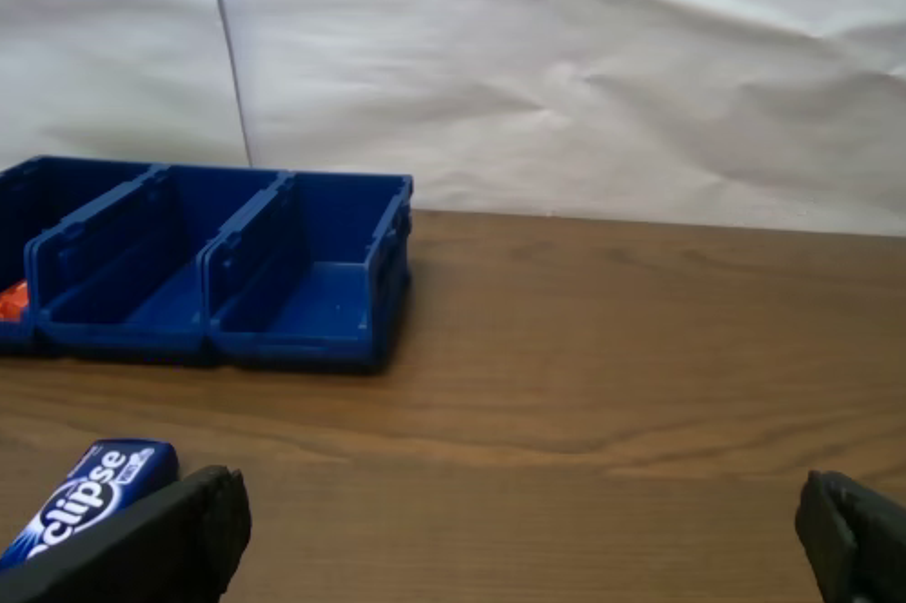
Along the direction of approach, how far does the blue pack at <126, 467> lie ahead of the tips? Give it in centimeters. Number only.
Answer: 12.5
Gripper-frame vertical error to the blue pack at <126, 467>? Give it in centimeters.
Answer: down: 12.7
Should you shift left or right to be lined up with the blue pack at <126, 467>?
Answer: left
